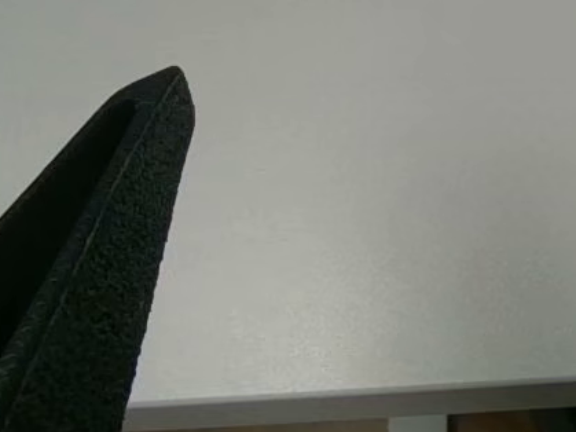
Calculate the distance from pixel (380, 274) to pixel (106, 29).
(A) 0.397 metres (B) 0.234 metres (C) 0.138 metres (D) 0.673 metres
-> C
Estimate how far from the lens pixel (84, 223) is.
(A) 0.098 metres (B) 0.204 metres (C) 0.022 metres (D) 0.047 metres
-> A
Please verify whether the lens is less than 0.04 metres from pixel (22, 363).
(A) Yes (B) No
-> B
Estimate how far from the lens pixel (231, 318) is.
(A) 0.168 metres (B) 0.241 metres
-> B
